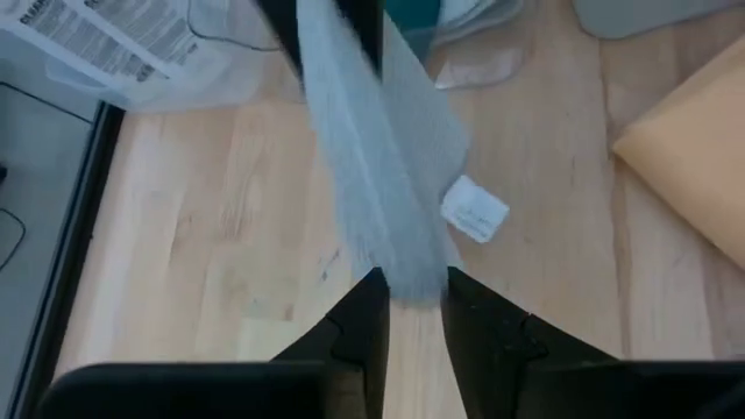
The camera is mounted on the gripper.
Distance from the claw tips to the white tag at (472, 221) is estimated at 18.1 centimeters.
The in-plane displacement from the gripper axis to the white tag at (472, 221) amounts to 6.1 centimeters to the right and 4.6 centimeters down.
